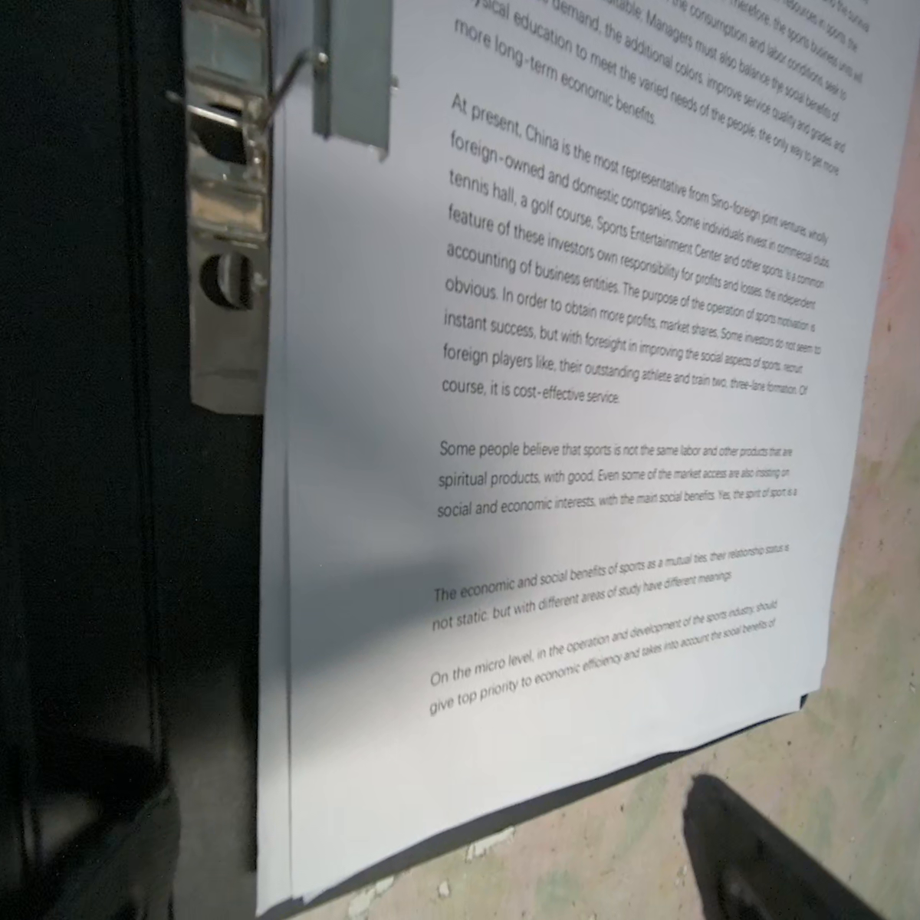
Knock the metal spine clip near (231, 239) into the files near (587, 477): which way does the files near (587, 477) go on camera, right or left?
right

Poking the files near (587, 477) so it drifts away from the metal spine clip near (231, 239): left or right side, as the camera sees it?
left

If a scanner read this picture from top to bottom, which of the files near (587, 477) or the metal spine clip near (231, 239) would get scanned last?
the files

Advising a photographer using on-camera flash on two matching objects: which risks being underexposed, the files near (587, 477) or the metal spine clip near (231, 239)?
the files

